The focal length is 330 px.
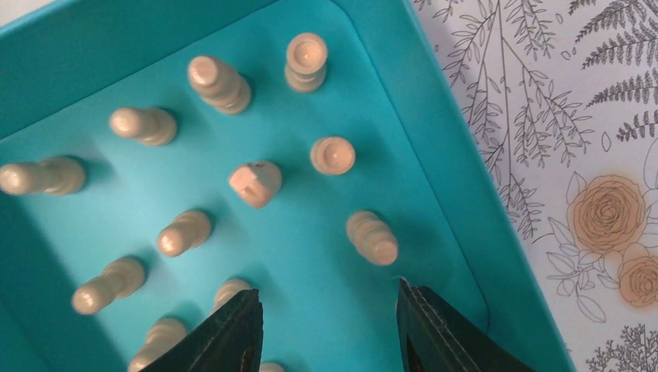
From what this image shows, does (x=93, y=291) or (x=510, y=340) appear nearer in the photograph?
(x=93, y=291)

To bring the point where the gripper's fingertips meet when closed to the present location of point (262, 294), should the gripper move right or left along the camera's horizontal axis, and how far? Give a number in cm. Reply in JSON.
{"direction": "left", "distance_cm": 3.2}

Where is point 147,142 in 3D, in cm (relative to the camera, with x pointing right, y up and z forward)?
(-7.2, 1.8, 12.9)

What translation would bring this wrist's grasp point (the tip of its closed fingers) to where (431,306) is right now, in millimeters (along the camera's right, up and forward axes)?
(22, 7, -18)

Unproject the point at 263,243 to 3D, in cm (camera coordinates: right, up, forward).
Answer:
(-2.9, -2.4, 14.6)

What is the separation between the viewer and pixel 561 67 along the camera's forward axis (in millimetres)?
152

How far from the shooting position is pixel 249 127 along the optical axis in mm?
141

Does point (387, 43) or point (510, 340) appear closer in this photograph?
point (387, 43)

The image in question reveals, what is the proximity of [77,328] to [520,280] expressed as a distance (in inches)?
6.94

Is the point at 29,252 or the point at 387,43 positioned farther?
the point at 29,252

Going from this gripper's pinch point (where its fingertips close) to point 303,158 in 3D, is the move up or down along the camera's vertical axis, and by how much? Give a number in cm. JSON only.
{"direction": "up", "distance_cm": 4.7}

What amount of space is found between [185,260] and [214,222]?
0.021 m

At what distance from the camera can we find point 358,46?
0.463 feet

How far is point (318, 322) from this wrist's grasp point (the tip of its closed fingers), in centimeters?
6.3

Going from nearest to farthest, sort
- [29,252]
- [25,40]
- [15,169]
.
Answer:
[25,40], [15,169], [29,252]

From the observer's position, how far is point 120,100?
13.5 cm

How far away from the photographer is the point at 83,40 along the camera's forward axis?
3.78 inches

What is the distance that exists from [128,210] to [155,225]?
0.50 inches

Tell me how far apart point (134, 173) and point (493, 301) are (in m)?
0.163

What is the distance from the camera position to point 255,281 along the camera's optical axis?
0.484ft

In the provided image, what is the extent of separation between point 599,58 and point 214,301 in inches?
8.10

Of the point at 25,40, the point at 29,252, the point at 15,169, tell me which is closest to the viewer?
the point at 25,40

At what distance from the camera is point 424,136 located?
126 millimetres

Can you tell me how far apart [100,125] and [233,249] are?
7.5 cm

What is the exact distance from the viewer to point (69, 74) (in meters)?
0.110

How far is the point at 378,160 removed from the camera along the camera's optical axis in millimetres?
147

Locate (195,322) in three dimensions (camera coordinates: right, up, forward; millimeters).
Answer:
(-60, -59, 147)
